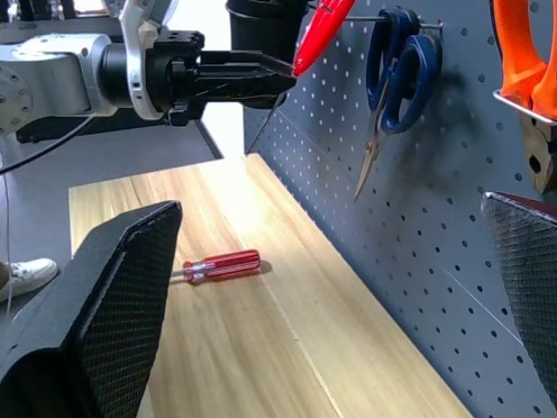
2 inches — is the surface at (92,239) closer than that to the camera?
No
Q: distance between the surface at (463,348) and the surface at (469,279) (inches)?
2.8
Which of the surface at (469,279) or the surface at (425,82) is the shorter distance from the camera?
surface at (425,82)
What's the length of the vector from the surface at (153,46) to the surface at (425,82) (inches)?
7.6
does the camera sit more than 9.2 inches from the surface at (463,348)
Yes
Tell me the distance from the viewpoint to the surface at (153,46). Give it in inches.
12.4
What distance separates the surface at (193,348) from the camera (inches)?
16.4
Depth to the surface at (428,234), please. Give it in inches.
14.9
